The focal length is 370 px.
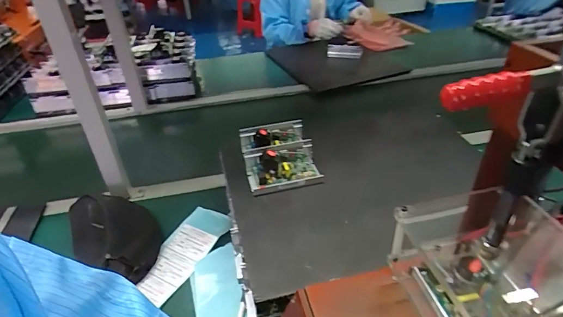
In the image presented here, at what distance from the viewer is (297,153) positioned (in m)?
0.72

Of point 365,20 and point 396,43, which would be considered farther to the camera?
point 365,20

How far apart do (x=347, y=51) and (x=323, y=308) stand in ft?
4.26

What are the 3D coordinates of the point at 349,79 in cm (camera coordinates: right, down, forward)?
(28.3, -32.9, 154.0)

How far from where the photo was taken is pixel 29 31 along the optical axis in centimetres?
186.5

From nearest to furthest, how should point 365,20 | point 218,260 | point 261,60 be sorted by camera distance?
point 218,260
point 261,60
point 365,20

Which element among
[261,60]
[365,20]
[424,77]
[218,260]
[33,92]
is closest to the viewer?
[218,260]

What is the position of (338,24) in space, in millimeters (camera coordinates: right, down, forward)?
(265, -626, 1731)

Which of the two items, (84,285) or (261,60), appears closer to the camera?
(84,285)

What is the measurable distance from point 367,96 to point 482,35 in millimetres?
519

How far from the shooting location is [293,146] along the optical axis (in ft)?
2.35

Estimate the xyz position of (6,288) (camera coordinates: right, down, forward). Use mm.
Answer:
(-161, 77, 218)

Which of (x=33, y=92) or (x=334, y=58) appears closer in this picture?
(x=33, y=92)

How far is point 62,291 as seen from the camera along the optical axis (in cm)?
26.8

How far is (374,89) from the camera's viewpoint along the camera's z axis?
1.48 meters

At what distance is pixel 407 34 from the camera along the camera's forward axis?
103.25 inches

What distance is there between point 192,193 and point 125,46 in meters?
0.57

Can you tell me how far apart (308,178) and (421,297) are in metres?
0.30

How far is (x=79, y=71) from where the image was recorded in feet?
2.30

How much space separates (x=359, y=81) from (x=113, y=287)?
1332 millimetres

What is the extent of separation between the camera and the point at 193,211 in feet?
2.76

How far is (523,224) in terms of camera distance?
395 mm

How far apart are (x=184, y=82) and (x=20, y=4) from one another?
123.0 cm
